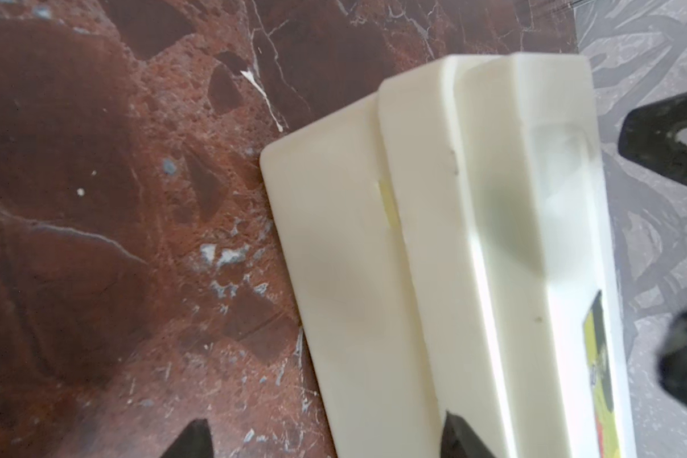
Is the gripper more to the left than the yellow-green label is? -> Yes.
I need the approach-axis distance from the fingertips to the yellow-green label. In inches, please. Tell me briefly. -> 1.1 inches along the approach axis.
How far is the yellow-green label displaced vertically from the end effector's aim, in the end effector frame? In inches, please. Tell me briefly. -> I'd say 0.4 inches up.
